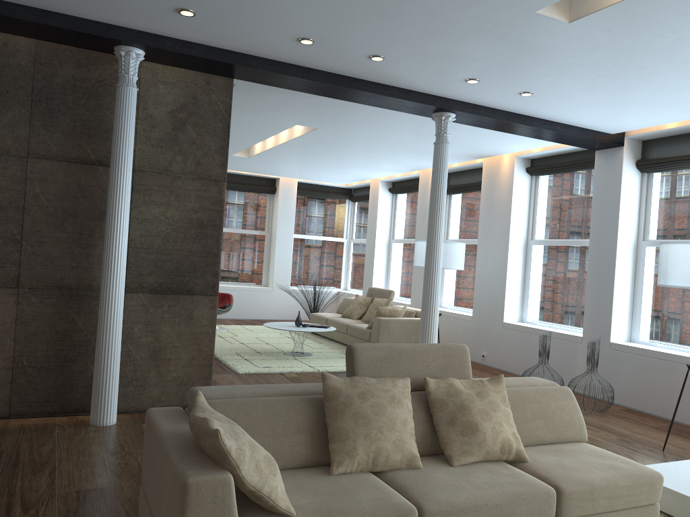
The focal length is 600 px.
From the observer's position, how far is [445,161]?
19.2 feet

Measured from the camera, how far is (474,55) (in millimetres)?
4492

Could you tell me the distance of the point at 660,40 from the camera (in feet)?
13.0

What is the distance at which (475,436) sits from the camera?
122 inches

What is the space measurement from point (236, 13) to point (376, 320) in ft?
17.7

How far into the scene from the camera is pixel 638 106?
552 centimetres

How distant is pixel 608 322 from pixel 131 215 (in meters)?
5.22

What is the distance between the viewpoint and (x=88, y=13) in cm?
420

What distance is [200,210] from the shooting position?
5.13 meters

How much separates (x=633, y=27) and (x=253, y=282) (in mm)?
9902

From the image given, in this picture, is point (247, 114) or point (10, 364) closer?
point (10, 364)

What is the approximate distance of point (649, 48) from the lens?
4.11 metres

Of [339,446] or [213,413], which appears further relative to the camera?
[339,446]

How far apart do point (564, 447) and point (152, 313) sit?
3.32 meters

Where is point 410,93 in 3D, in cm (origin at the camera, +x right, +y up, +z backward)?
(61, 152, -550)

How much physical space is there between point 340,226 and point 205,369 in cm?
865

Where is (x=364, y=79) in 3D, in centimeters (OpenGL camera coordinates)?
(18, 158, -527)

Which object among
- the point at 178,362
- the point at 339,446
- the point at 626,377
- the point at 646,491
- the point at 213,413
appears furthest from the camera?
the point at 626,377

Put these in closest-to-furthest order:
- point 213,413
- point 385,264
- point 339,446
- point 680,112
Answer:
point 213,413 < point 339,446 < point 680,112 < point 385,264

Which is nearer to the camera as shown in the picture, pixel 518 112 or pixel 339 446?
pixel 339 446

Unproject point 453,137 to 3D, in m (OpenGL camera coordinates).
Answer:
(1.35, 1.50, -7.41)

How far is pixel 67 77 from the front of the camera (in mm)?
4652

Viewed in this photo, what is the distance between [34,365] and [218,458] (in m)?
3.08
